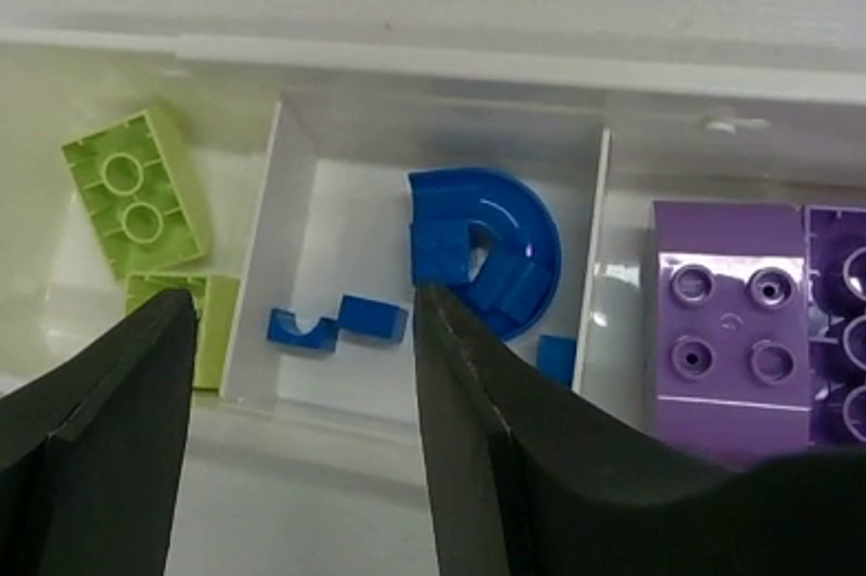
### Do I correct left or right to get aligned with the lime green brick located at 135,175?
left

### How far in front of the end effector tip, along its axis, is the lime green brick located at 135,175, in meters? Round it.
about 0.10m

